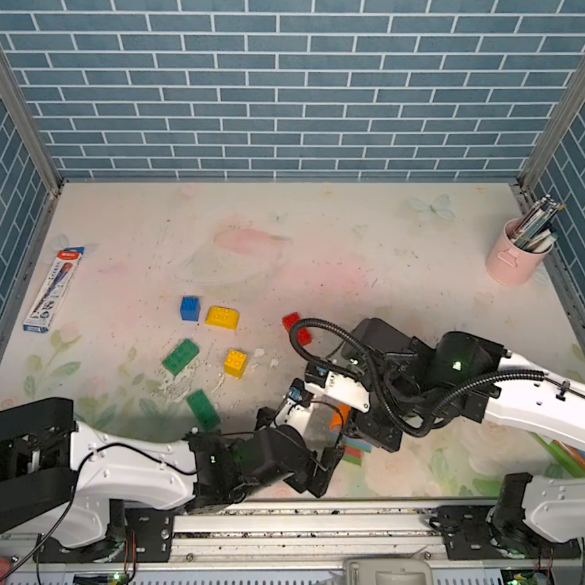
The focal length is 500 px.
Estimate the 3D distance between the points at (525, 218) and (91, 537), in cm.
90.0
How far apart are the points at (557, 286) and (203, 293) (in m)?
0.758
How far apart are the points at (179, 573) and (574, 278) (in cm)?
97.6
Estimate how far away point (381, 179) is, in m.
1.276
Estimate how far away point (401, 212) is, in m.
1.186
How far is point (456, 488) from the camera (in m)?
0.802
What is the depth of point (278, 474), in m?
0.608
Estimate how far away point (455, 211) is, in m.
1.191
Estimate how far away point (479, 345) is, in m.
0.528
